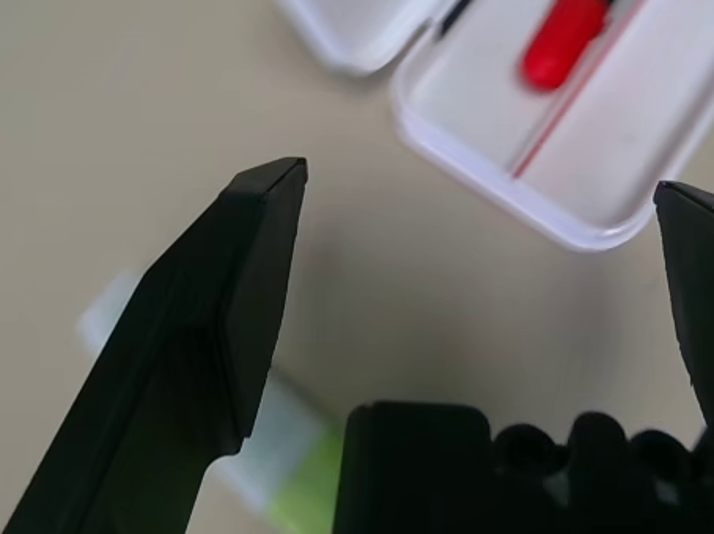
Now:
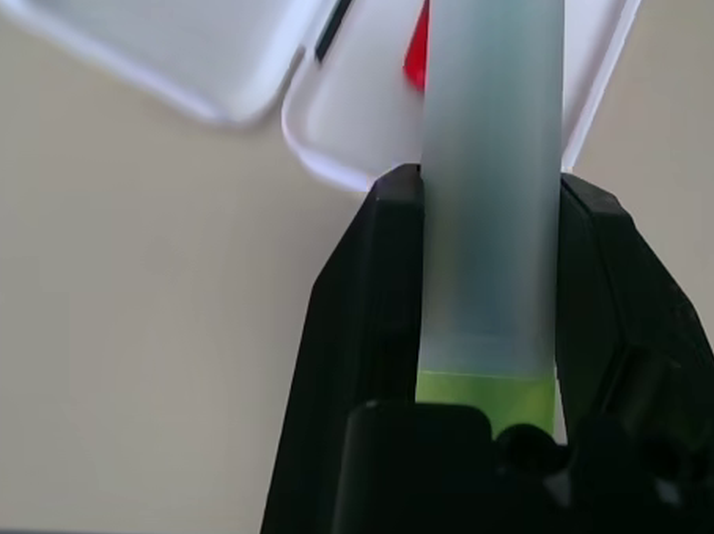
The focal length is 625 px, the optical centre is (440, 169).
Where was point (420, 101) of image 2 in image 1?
[529, 97]
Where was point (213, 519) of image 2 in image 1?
hidden
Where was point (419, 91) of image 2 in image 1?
[530, 88]
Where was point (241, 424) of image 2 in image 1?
[291, 361]
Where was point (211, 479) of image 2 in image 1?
hidden
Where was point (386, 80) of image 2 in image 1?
[500, 67]
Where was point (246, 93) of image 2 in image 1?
[370, 47]
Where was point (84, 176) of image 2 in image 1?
[192, 97]
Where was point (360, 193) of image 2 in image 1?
[455, 165]
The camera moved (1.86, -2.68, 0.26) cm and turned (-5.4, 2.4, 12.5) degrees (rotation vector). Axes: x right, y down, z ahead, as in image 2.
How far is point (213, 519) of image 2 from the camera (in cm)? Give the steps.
Match in image 1: hidden, so can't triangulate
Estimated depth ≈ 17.2 cm
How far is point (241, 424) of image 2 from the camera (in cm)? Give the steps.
Match in image 1: (291, 361)
Lens distortion: small
Corrected for the turn = (291, 361) rotated by (5.4, -2.4, -12.5) degrees = (306, 330)
Parallax in y = 330 − 424 = -94 px
Pixels from centre = 330 − 169 = 161 px
Depth = (focal length × move down − pixels from centre × move ahead) / parallax = (625 × (-2.68) − 161 × 0.26) / (-94) = (-1675 − 41.86) / (-94) = -1716.86 / (-94) = 18.3 cm
